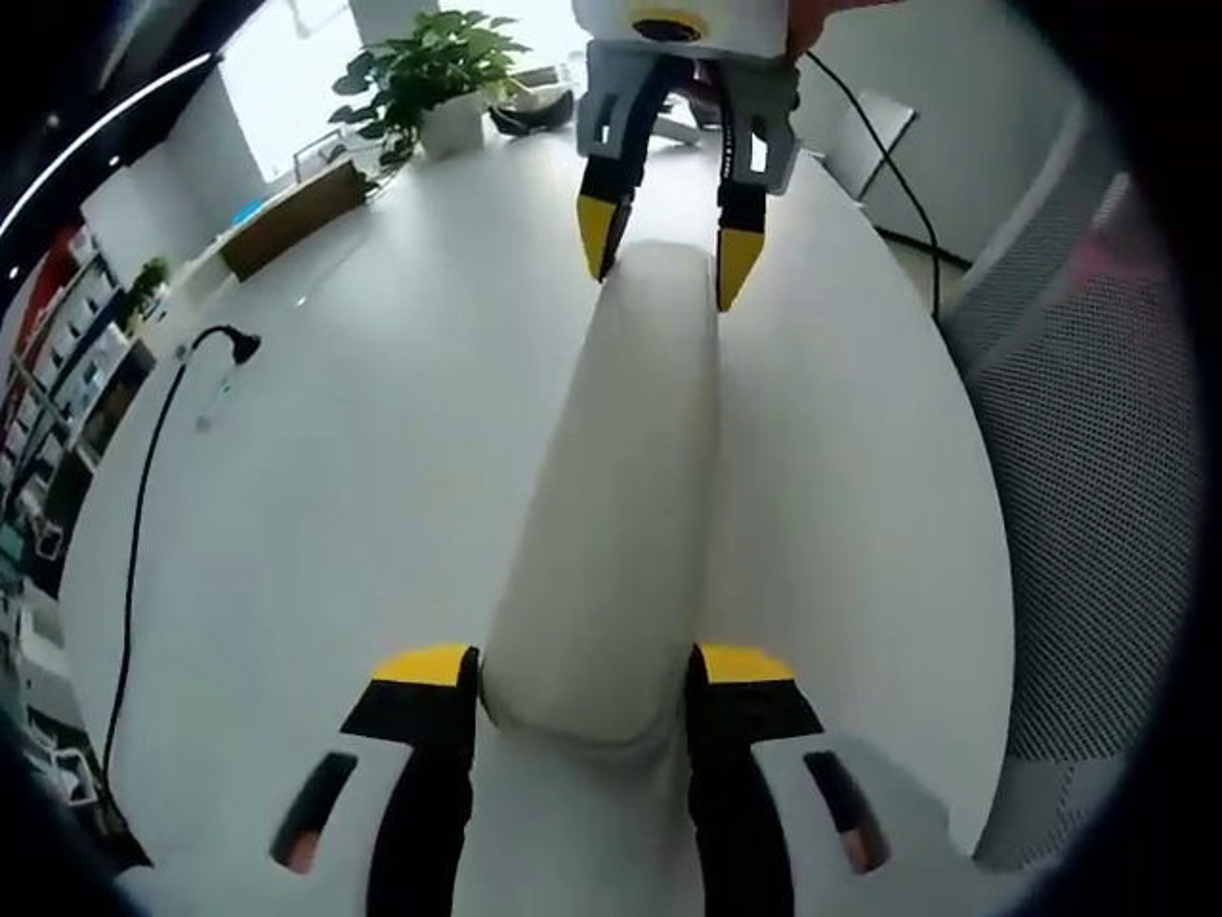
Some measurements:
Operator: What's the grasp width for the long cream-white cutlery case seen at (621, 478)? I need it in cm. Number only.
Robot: 5.4
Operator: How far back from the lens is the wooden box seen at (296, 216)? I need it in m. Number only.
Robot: 0.471
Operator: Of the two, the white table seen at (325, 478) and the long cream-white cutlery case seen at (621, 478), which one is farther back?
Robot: white table
